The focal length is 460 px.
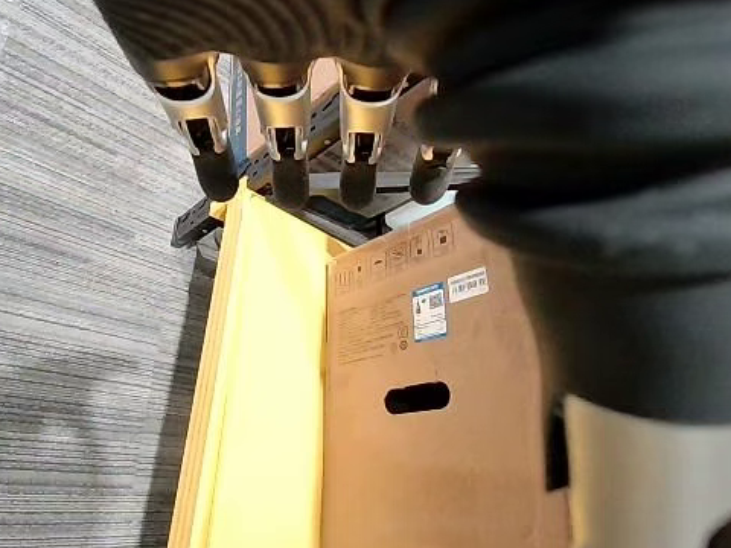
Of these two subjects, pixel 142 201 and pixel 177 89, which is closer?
pixel 177 89

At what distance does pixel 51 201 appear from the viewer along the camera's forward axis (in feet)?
1.99

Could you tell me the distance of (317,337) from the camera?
1.889 feet

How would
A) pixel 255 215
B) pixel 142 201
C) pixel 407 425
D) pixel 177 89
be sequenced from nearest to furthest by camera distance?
pixel 177 89 < pixel 407 425 < pixel 255 215 < pixel 142 201

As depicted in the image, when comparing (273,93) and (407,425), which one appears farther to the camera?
(407,425)

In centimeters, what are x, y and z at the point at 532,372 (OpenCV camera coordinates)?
(13.8, 8.2, 39.6)

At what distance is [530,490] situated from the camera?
369mm

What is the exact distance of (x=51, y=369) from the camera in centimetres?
54.4

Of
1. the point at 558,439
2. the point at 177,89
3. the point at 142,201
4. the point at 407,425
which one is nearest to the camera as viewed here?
the point at 558,439

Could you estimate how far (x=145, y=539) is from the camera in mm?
565

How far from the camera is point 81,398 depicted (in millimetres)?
558

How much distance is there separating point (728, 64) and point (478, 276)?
42.4cm

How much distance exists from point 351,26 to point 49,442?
630 millimetres

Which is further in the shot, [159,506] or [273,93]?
[159,506]

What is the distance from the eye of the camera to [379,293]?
0.55 meters

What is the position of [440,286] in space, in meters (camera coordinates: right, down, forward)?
(0.078, 0.013, 0.486)

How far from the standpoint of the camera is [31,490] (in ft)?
1.63

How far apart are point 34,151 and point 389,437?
600mm

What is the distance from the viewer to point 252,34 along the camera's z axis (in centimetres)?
7.1

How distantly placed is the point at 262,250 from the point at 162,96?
45.7 cm

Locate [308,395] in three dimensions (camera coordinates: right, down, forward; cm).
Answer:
(-6.7, 14.2, 54.0)

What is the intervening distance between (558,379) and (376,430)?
45.2 cm

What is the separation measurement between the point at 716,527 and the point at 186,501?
1.574 feet
